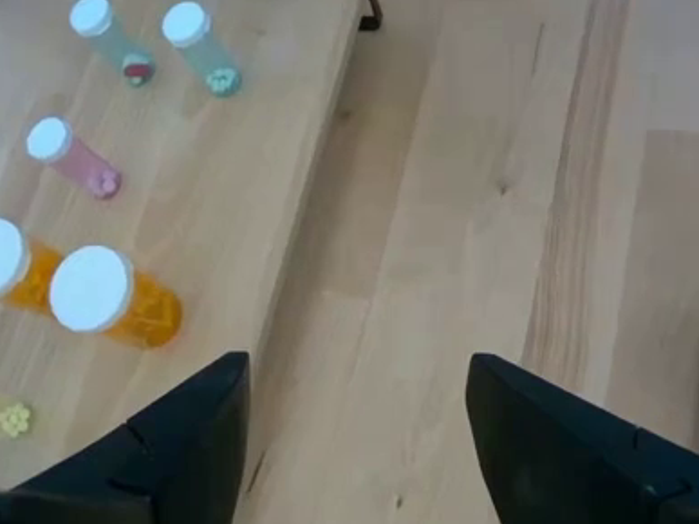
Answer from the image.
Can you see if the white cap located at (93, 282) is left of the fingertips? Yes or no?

yes

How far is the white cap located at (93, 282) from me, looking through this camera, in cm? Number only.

29.6

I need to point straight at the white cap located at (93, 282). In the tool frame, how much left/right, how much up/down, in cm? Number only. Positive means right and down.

[-11.8, 4.4]

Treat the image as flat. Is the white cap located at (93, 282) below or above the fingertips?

above

